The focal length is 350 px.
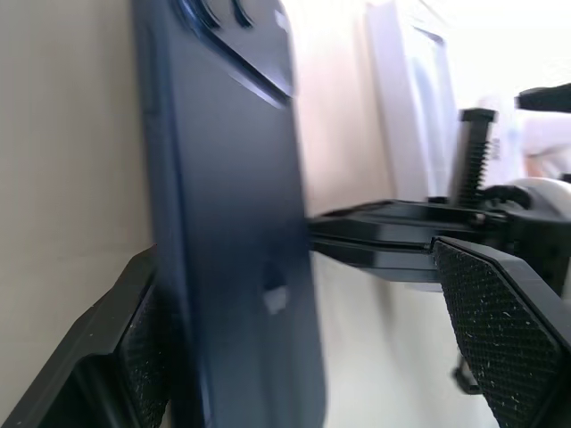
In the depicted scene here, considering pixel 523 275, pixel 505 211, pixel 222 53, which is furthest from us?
pixel 505 211

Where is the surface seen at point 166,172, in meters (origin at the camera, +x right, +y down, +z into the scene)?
(-0.025, -0.009, 0.073)

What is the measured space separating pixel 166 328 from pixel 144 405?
1.4cm

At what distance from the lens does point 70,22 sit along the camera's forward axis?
87mm

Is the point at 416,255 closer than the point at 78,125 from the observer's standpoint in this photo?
No

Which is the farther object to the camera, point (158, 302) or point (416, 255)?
point (416, 255)

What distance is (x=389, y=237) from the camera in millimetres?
128

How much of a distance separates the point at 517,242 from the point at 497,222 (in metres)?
0.010

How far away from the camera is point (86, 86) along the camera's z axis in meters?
0.087

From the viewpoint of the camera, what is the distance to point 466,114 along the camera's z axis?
0.165 meters

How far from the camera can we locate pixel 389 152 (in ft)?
0.795

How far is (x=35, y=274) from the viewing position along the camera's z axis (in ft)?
0.246

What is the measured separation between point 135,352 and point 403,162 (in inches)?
8.77

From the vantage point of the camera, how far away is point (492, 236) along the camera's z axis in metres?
0.137

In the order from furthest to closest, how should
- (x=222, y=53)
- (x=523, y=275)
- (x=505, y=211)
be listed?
(x=505, y=211)
(x=222, y=53)
(x=523, y=275)

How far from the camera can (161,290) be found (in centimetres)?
7.1

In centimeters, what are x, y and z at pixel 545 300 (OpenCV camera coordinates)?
(4.7, 1.5, 6.3)

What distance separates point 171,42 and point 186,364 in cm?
7.0

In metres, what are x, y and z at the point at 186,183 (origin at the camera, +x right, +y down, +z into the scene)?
(-0.021, -0.007, 0.077)

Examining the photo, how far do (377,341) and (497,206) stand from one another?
0.095 m

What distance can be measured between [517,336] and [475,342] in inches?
0.63

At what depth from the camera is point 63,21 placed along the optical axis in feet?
0.281
